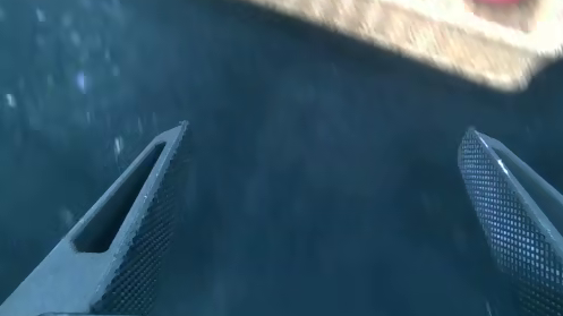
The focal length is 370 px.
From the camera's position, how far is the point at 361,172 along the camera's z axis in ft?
1.09

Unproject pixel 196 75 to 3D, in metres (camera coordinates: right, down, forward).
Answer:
(-0.083, -0.081, 0.364)

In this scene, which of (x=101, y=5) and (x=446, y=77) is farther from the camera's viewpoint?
(x=101, y=5)

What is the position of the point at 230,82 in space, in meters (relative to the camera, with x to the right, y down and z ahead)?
(-0.049, -0.074, 0.361)

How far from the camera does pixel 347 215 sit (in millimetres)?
320

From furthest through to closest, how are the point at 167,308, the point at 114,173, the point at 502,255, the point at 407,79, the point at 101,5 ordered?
the point at 101,5
the point at 407,79
the point at 114,173
the point at 167,308
the point at 502,255

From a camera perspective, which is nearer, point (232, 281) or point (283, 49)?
point (232, 281)

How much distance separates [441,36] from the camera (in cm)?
32.7

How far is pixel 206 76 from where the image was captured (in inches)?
14.32

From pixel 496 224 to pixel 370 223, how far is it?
0.22 metres

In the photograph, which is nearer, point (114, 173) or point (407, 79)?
point (114, 173)

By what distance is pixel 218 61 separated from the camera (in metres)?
0.37

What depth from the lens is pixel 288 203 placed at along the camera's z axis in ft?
1.06

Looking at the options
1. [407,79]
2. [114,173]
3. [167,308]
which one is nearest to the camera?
[167,308]

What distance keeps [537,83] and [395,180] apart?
0.18 m

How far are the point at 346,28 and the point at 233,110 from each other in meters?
0.14

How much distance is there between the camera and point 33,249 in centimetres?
31.4

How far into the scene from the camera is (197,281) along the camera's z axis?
0.30 metres

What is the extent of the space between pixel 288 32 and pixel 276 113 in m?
0.09

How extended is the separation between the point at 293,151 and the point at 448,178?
143 millimetres

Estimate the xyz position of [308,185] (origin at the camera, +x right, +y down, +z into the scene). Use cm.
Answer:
(2.5, 2.4, 32.9)

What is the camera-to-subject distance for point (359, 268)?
0.31 m

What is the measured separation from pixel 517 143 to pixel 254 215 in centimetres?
25.5
